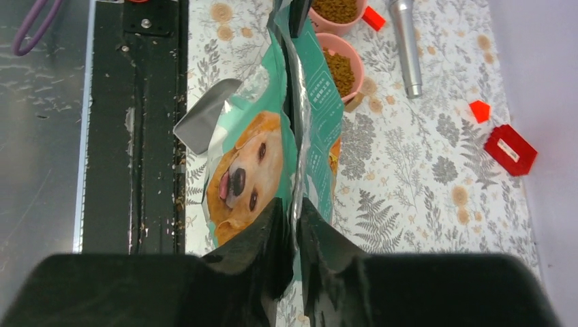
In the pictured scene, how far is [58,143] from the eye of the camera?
0.414 m

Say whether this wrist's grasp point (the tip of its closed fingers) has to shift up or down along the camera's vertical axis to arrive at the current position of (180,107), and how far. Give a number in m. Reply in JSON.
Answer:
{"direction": "up", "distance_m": 0.115}

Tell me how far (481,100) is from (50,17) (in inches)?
32.48

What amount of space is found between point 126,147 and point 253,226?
414mm

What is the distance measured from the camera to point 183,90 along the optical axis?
48.4 cm

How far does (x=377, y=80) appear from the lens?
23.20 inches

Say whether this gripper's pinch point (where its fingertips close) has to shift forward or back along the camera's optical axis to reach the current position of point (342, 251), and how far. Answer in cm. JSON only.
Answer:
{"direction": "back", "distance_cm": 7.0}

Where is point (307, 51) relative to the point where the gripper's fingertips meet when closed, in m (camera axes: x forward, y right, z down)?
(0.084, 0.013, -0.110)

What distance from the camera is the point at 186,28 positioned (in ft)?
1.652

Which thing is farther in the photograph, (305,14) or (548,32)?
(548,32)

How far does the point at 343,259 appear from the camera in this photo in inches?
2.86

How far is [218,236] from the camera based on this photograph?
0.763 feet

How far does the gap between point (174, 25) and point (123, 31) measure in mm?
80

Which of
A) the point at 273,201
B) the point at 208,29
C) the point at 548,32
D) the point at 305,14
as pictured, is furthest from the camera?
the point at 548,32

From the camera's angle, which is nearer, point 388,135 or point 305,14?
point 305,14

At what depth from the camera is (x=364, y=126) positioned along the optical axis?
0.561 metres

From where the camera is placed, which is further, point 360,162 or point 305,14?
point 360,162

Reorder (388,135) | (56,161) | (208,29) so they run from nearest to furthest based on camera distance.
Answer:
(56,161) → (208,29) → (388,135)

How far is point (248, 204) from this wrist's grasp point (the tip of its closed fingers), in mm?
68

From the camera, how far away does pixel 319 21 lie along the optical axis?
20.46 inches

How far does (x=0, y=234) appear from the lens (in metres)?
0.379

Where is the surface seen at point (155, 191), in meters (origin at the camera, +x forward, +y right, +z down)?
(0.440, -0.204, 0.037)

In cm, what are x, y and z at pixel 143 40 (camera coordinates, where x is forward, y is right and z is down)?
(47.3, -24.0, -20.5)

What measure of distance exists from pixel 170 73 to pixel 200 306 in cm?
50.9

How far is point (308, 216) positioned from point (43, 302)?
0.088 m

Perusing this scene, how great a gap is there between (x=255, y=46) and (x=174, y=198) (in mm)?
300

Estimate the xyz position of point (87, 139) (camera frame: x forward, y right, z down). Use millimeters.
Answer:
(425, -297, -40)
